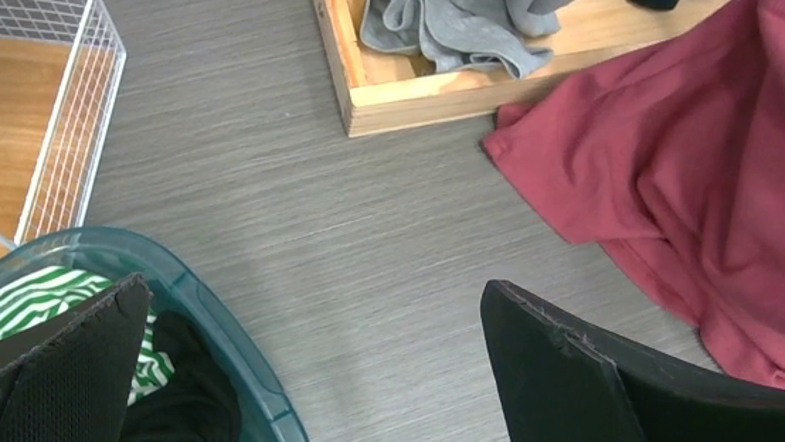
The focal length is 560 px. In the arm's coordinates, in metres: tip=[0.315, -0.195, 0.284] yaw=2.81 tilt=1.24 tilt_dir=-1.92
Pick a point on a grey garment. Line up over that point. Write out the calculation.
Grey garment: pixel (437, 7)
Going straight down, the gripper lands at: (302, 379)
Error right in the image ≈ 0.102 m
Error up in the image ≈ 0.282 m
Image right, in the arm's axes = (cos(yaw), sin(yaw)) = (cos(2.81), sin(2.81)) = (-0.946, 0.326)
Image up, in the arm's axes = (-sin(yaw), cos(yaw)) = (-0.326, -0.946)
Move = error right * image right + error up * image up = 0.102 * (-0.946, 0.326) + 0.282 * (-0.326, -0.946) = (-0.188, -0.234) m
New position = tip + move = (0.315, -0.195) + (-0.188, -0.234) = (0.127, -0.429) m
Length of the move = sqrt((-0.188)^2 + (-0.234)^2) = 0.300 m
Already lined up (within 0.02 m)? 0.300 >= 0.02, so no
